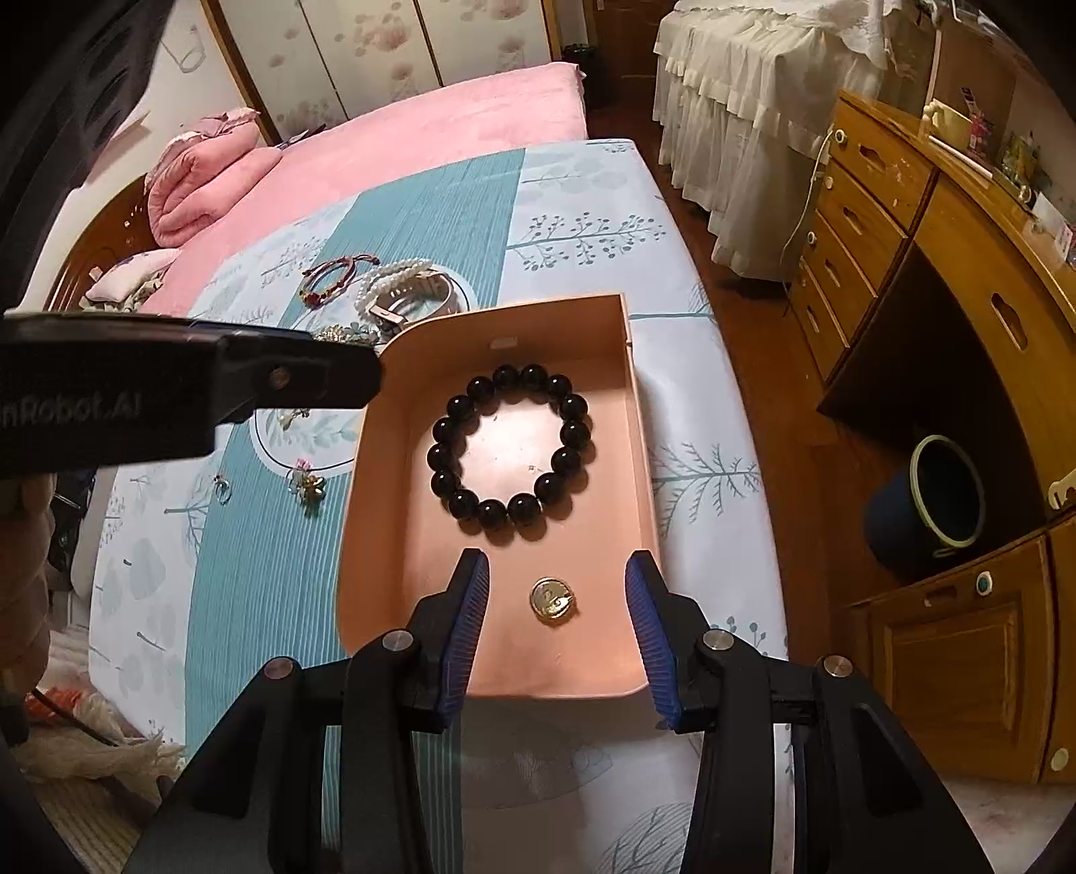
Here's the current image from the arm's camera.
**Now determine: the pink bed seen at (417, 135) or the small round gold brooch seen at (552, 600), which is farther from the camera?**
The pink bed lies farther out.

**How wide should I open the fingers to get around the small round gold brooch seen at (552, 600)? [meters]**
I'd put it at 0.019 meters.

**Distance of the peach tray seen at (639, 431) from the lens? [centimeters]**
It's 16.4 centimeters away.

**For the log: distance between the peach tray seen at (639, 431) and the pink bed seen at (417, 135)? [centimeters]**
My estimate is 124.6 centimeters.

